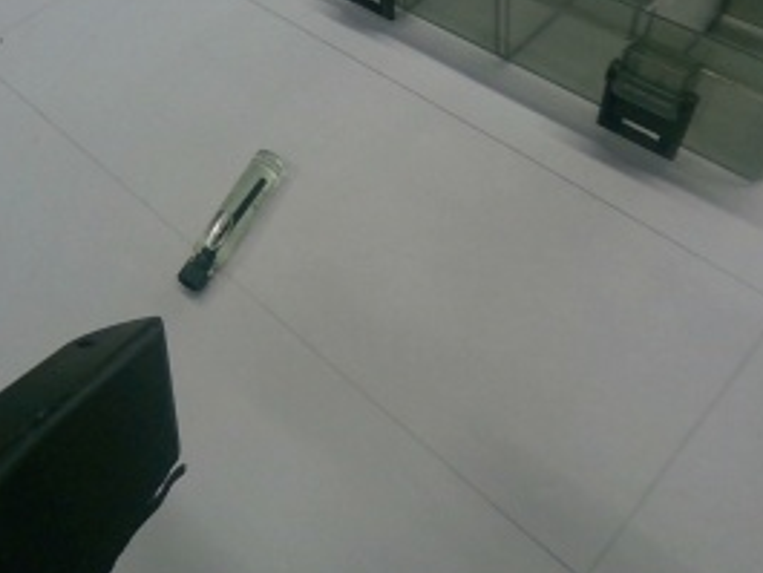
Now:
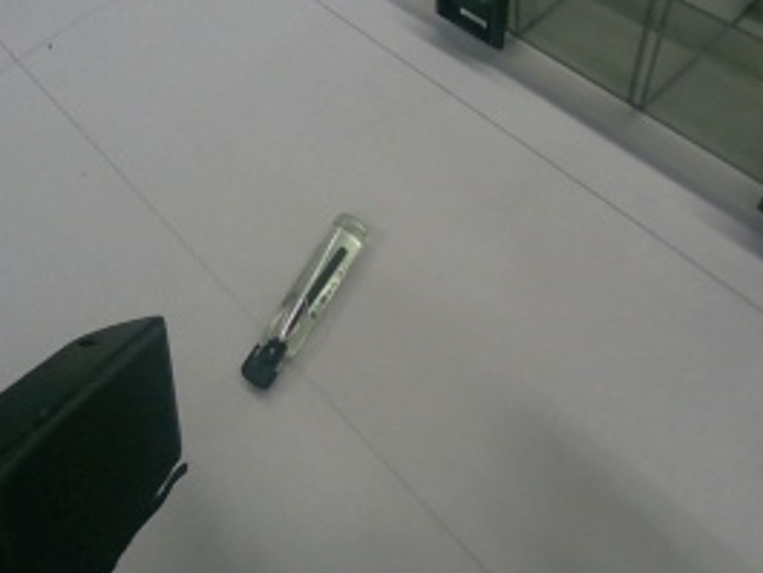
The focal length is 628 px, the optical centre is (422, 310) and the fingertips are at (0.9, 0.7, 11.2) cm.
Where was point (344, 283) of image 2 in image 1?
[264, 207]
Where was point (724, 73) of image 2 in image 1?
[570, 21]
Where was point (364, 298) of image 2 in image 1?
[281, 216]
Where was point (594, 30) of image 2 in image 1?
out of view
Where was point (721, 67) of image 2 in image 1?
[570, 17]
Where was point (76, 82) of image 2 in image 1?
[26, 67]
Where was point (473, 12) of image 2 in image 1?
out of view
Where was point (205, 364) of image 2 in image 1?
[147, 277]
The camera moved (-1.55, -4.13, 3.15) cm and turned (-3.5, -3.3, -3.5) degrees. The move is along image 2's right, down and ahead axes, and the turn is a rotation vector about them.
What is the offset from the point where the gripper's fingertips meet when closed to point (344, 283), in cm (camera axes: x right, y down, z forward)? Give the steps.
Same point in image 1: (264, 207)
Lens distortion: small
Corrected for the turn = (264, 207) rotated by (3.5, 3.3, 3.5) degrees = (308, 160)
Disparity in y = 160 − 283 = -123 px
Pixels from centre = 160 − 310 = -150 px
Depth = (focal length × move down − pixels from centre × move ahead) / disparity = (628 × (-4.13) − (-150) × 3.15) / (-123) = (-2593.64 − (-472.5)) / (-123) = -2121.14 / (-123) = 17.2 cm
Right of the camera = (x − centre x) × depth / focal length = (344 − 422) × 17.2 / 628 = -2.1 cm
Down from the camera = (y − centre y) × depth / focal length = (283 − 310) × 17.2 / 628 = -0.7 cm
From the fingertips = (right, down, depth) − fingertips = (-2.1, -0.7, 17.2) − (0.9, 0.7, 11.2) = (-3.0, -1.4, 6.0) cm
If I closed now, would that point be between the fingertips? no
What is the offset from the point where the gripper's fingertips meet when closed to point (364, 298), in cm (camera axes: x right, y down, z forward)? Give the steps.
Same point in image 1: (281, 216)
Lens distortion: small
Corrected for the turn = (281, 216) rotated by (3.5, 3.3, 3.5) degrees = (324, 170)
Disparity in y = 170 − 298 = -128 px
Pixels from centre = 170 − 310 = -140 px
Depth = (focal length × move down − pixels from centre × move ahead) / disparity = (628 × (-4.13) − (-140) × 3.15) / (-128) = (-2593.64 − (-441)) / (-128) = -2152.64 / (-128) = 16.8 cm
Right of the camera = (x − centre x) × depth / focal length = (364 − 422) × 16.8 / 628 = -1.6 cm
Down from the camera = (y − centre y) × depth / focal length = (298 − 310) × 16.8 / 628 = -0.3 cm
From the fingertips = (right, down, depth) − fingertips = (-1.6, -0.3, 16.8) − (0.9, 0.7, 11.2) = (-2.5, -1.0, 5.6) cm
If I closed now, would that point be between the fingertips? no
